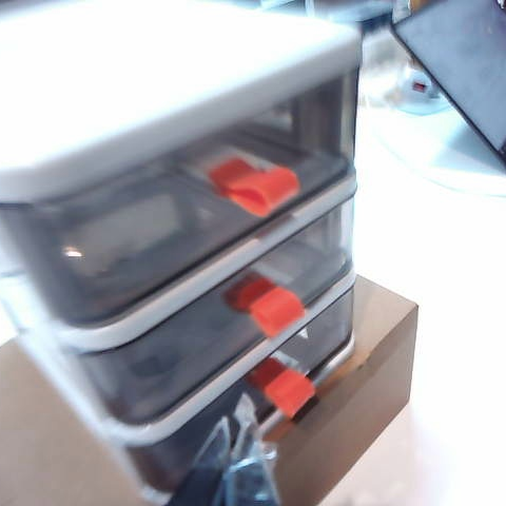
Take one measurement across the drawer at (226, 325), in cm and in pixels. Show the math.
True size ≈ 12.1 cm
Opposite edges: (97, 391), (351, 262)
Apparent size = √((351 − 97)² + (391 − 262)²) = 285 px
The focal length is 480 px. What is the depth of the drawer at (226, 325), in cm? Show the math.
Distance = focal length × true size / apparent size = 480 × 12.1 / 285 = 20.4 cm
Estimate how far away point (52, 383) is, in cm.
26.5
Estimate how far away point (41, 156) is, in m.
0.11
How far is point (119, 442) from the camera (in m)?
0.18
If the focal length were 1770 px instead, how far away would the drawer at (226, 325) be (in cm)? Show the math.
Distance = focal length × true size / apparent size = 1770 × 12.1 / 285 = 75.1 cm
